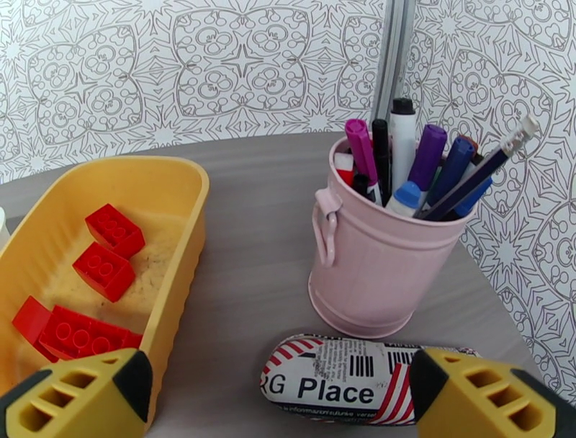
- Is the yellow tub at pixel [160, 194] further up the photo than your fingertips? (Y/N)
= Y
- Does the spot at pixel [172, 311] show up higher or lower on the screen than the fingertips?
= higher
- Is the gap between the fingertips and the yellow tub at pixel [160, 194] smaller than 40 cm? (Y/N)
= Y
